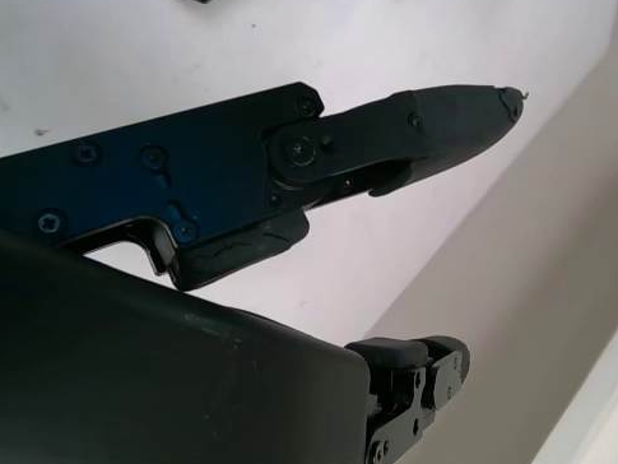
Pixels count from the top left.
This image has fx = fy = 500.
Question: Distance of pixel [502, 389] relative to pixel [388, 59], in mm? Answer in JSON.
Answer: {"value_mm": 572}

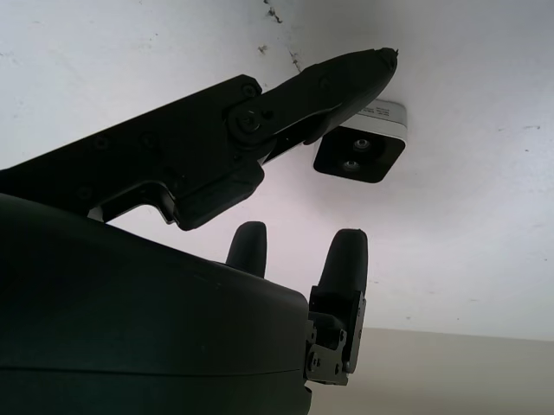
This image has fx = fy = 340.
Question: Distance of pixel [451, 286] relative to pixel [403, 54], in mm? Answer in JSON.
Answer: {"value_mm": 321}

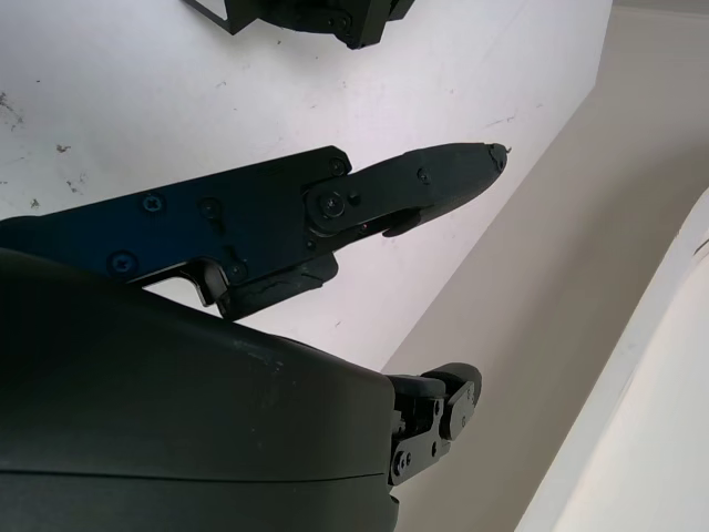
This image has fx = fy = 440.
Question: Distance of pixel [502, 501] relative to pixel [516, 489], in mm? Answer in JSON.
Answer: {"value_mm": 31}

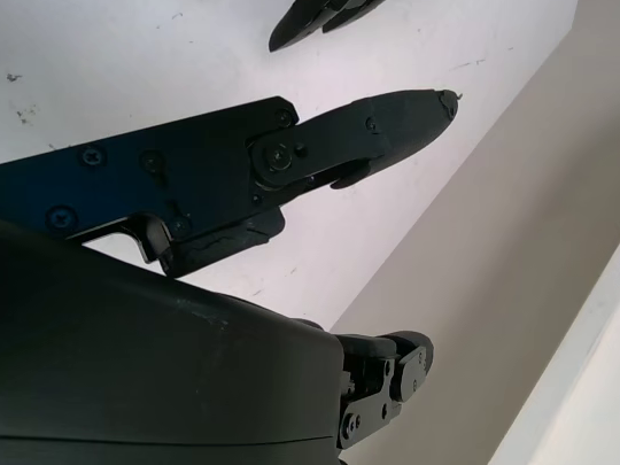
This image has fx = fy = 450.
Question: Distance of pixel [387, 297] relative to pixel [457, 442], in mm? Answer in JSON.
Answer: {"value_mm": 256}

